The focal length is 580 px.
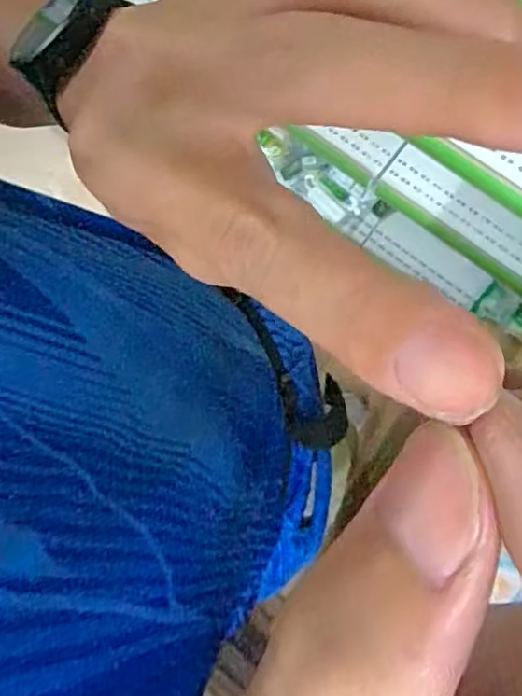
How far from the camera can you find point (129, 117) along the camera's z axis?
0.118 m

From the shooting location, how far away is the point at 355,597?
9.0 cm

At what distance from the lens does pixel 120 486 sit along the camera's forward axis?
313mm

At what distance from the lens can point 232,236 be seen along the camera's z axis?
10.8 cm

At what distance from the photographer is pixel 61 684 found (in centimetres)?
27.3

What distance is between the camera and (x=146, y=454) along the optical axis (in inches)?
13.16
